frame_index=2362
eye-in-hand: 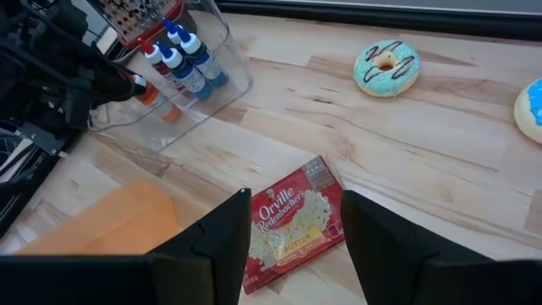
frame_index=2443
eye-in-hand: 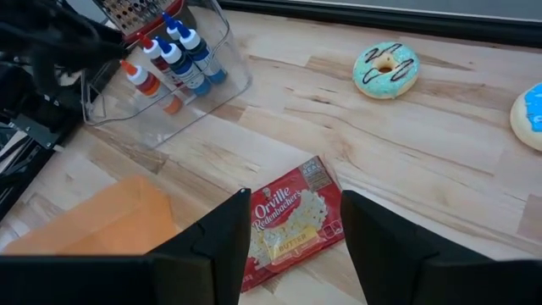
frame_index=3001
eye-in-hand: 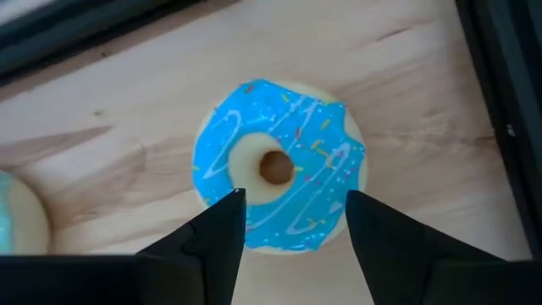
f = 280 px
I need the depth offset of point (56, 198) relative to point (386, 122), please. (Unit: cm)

3.0 cm.

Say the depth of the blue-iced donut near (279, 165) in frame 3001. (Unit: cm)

13.3 cm.

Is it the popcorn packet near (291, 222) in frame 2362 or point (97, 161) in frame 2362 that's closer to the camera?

The popcorn packet near (291, 222) in frame 2362.

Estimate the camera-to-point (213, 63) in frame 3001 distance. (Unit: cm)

15.5 cm.

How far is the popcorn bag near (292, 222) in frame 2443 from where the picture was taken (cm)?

33.5 cm.

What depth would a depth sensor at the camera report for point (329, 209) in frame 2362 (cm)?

32.7 cm.

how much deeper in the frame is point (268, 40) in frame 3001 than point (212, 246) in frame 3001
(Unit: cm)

8.4 cm.

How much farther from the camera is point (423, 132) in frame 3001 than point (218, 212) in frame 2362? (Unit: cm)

5.9 cm.

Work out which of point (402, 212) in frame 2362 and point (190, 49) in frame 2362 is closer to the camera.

Point (402, 212) in frame 2362.

